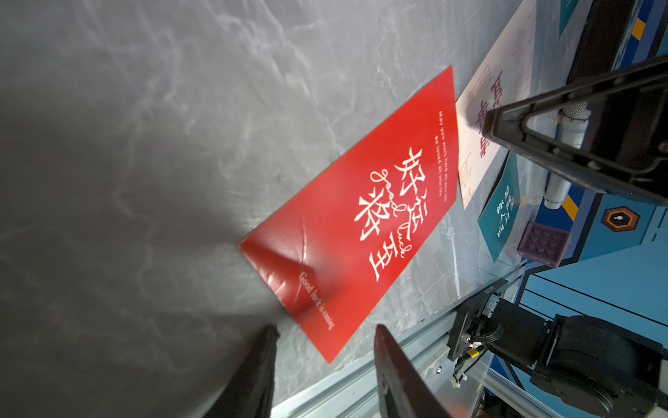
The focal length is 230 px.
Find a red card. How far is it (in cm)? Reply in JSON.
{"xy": [330, 251], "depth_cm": 10.4}
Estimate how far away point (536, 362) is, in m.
0.27
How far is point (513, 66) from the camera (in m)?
0.19
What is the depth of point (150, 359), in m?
0.07
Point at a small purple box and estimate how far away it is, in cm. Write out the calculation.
Location: (543, 244)
Edge pixels: (537, 261), (550, 227)
Size in pixels = √((550 − 537)² + (261 − 227)²) = 36 px
True size ≈ 5.9 cm
Distance from the camera = focal length × true size / size in pixels = 230 × 5.9 / 36 = 37.7 cm
